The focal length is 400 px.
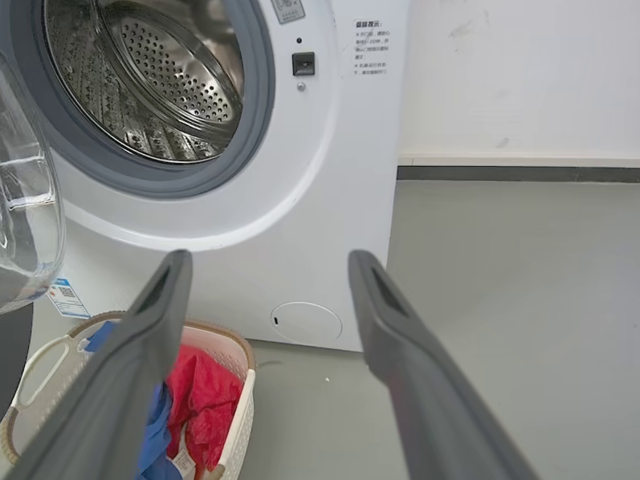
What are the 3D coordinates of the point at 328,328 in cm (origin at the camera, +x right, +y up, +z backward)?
(1.0, -14.0, -63.6)

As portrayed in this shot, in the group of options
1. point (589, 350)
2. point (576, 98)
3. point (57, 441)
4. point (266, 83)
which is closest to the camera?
point (57, 441)

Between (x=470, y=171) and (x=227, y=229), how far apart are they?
77.5 cm

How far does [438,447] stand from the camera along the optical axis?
0.069m

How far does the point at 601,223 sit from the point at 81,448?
3.648ft

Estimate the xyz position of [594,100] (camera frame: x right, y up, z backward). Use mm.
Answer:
(608, 312, -958)

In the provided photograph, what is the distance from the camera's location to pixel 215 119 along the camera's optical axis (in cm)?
83.2

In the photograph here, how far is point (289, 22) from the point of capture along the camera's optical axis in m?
0.374

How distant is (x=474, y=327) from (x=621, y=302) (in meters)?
0.277

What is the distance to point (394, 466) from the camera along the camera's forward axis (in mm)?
555

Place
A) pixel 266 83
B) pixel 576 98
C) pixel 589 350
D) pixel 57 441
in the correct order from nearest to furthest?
pixel 57 441 → pixel 266 83 → pixel 589 350 → pixel 576 98

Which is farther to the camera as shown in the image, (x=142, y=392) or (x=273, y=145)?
(x=273, y=145)

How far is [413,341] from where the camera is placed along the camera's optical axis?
8.5 cm

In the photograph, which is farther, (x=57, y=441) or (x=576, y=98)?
(x=576, y=98)

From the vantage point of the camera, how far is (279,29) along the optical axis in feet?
1.244

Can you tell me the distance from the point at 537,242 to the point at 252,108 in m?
0.739

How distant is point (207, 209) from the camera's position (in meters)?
0.528

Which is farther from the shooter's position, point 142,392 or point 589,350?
point 589,350

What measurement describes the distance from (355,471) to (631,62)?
98.4 cm

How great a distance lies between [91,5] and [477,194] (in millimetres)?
958

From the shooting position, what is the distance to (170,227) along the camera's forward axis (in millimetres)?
552

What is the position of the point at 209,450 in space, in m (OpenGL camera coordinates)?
(-0.144, -0.274, -0.497)

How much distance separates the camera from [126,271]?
60.4 centimetres
